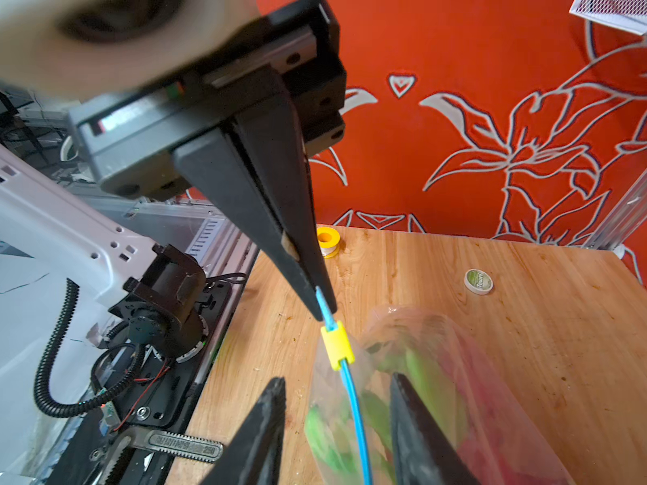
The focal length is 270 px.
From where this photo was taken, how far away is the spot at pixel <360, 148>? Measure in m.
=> 0.52 m, roughly.
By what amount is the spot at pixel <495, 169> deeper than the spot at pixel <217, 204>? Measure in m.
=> Looks like 0.40 m.
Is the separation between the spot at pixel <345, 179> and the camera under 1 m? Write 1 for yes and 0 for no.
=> 1
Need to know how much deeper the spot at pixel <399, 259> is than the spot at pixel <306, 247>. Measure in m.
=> Around 0.40 m, I think.
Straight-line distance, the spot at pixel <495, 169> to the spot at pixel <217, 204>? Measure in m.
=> About 0.56 m, straight-line.
